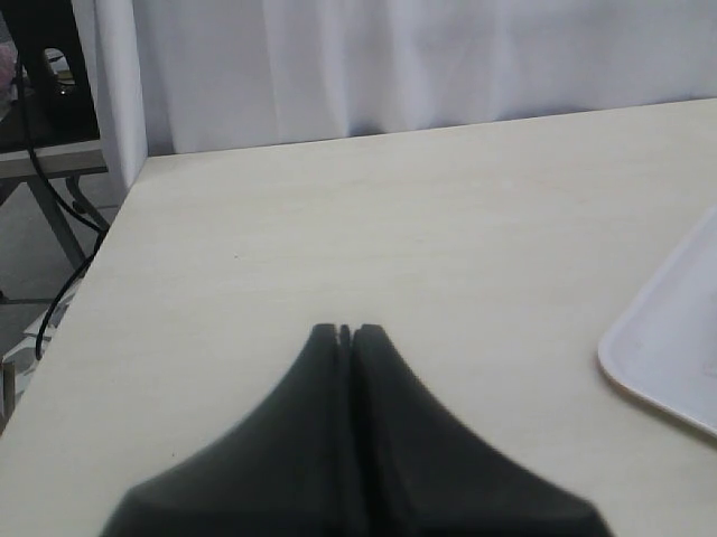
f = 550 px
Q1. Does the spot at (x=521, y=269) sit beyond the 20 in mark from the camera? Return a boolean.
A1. false

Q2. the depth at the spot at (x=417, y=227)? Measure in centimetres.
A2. about 49.6 cm

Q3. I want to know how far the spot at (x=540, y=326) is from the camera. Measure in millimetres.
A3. about 377 mm

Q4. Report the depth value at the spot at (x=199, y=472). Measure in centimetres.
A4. about 6.1 cm

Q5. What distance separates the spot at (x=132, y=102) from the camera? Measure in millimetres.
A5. about 618 mm

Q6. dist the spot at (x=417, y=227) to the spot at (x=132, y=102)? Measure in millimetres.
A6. about 357 mm

